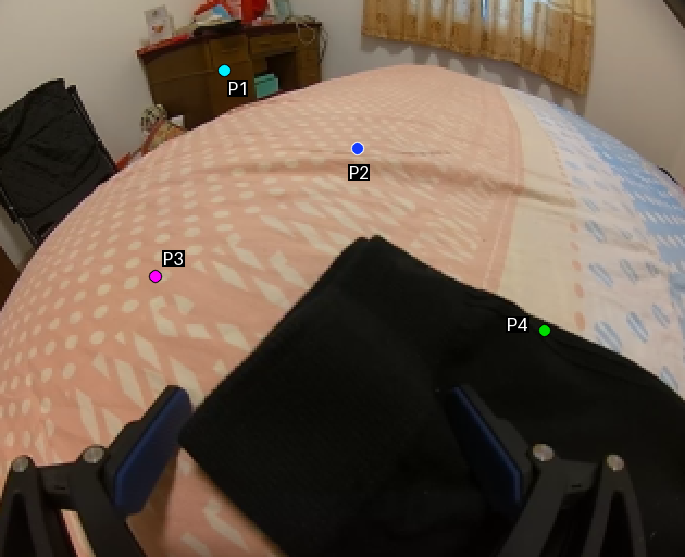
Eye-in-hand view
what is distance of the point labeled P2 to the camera 25.9 cm.
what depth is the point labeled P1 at 120.2 cm.
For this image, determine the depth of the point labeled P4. 11.3 cm.
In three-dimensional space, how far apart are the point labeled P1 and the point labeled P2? 145.8 cm.
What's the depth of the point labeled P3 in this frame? 14.0 cm.
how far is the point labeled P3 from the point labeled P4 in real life 19.2 cm.
